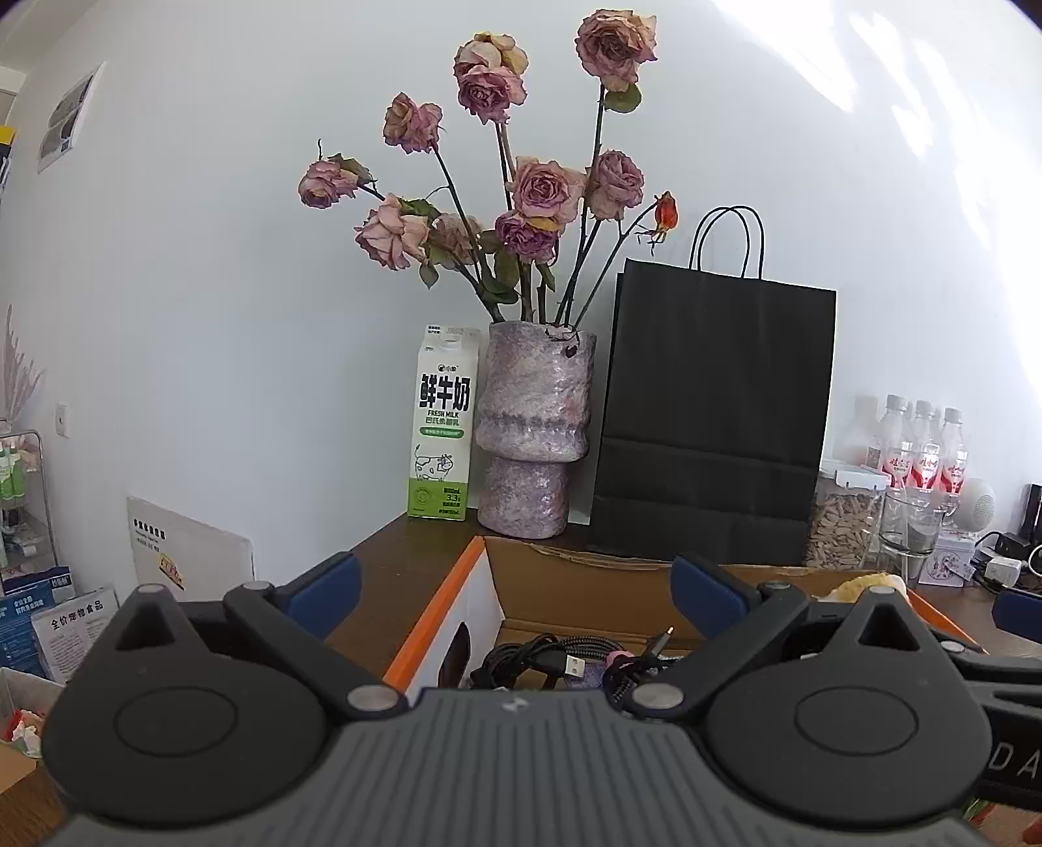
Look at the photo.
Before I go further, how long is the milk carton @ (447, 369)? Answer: 23.2 cm
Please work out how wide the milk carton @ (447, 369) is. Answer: 6.9 cm
